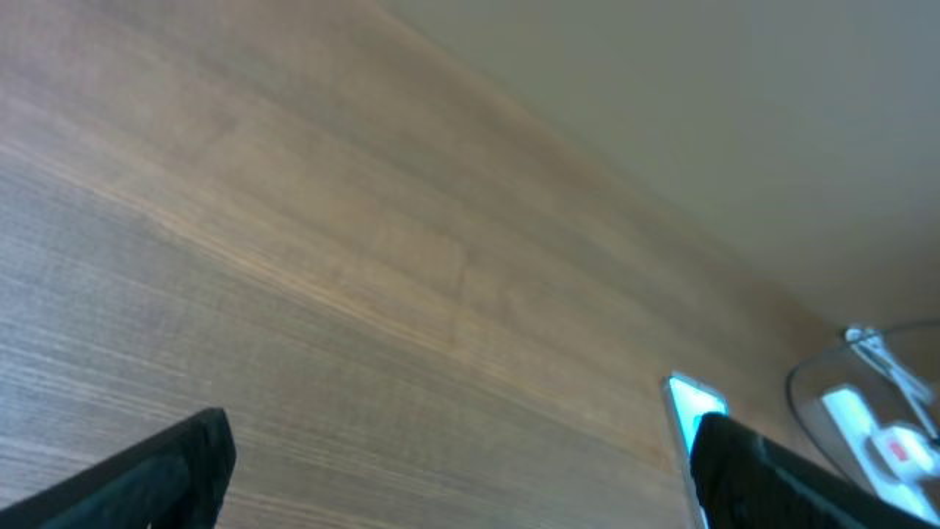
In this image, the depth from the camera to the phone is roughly 380 mm.
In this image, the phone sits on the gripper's right.
